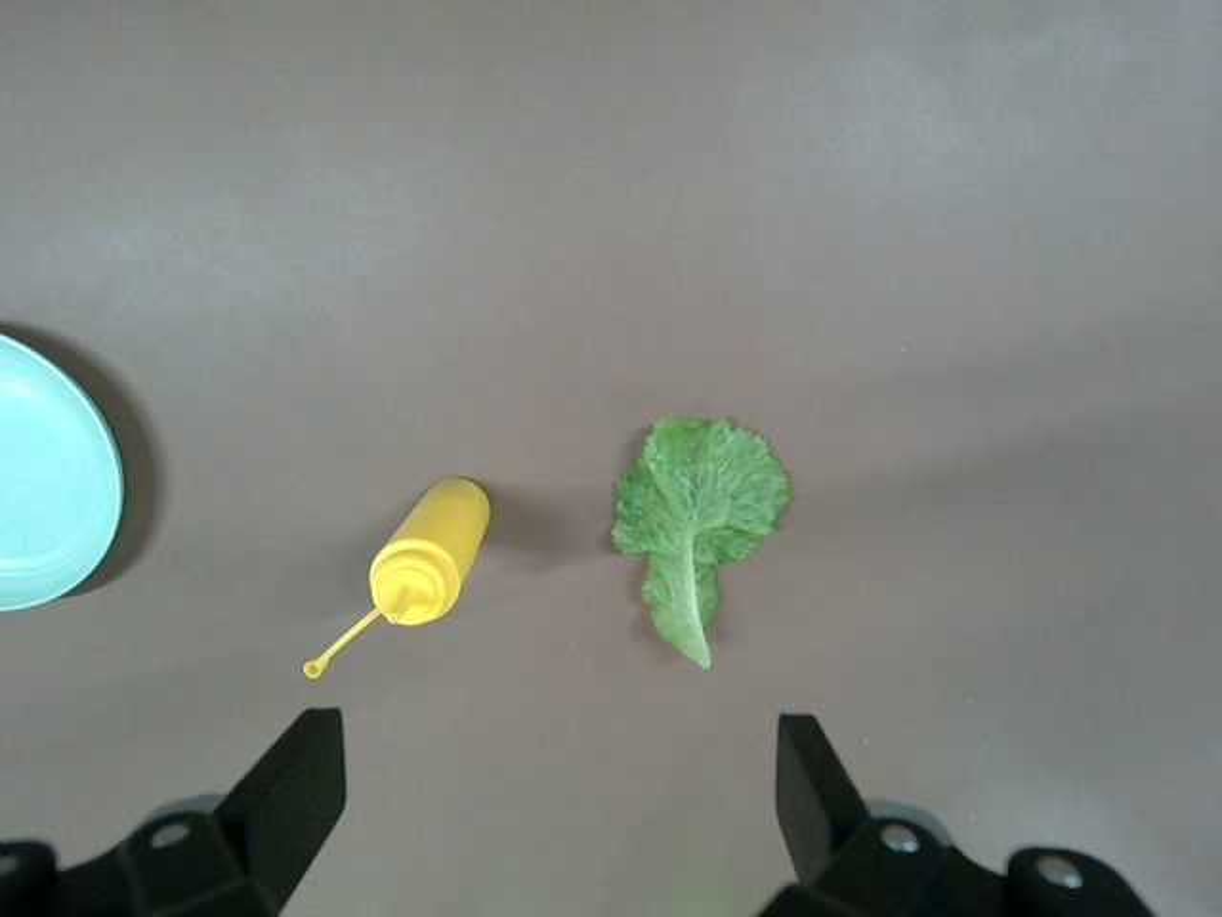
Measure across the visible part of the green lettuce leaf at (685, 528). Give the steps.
Real size ≈ 14.1 cm
Opposite edges: (648, 607), (735, 426)
Size in the image = √((735 − 648)² + (607 − 426)²) = 201 px
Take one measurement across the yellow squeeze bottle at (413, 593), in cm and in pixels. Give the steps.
Real size ≈ 4.6 cm
Opposite edges: (371, 566), (446, 615)
Size in the image = √((446 − 371)² + (615 − 566)²) = 90 px
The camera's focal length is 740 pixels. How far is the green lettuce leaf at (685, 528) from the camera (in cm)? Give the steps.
Depth = focal length × real size / size in the image = 740 × 14.1 / 201 = 51.9 cm
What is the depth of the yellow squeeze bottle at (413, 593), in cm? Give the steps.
Depth = focal length × real size / size in the image = 740 × 4.6 / 90 = 37.8 cm
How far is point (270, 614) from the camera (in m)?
0.541
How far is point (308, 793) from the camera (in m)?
0.133
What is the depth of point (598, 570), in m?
0.538
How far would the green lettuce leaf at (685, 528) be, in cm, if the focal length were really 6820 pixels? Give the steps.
Depth = focal length × real size / size in the image = 6820 × 14.1 / 201 = 478.4 cm
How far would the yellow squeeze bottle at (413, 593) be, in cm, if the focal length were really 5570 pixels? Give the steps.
Depth = focal length × real size / size in the image = 5570 × 4.6 / 90 = 284.7 cm
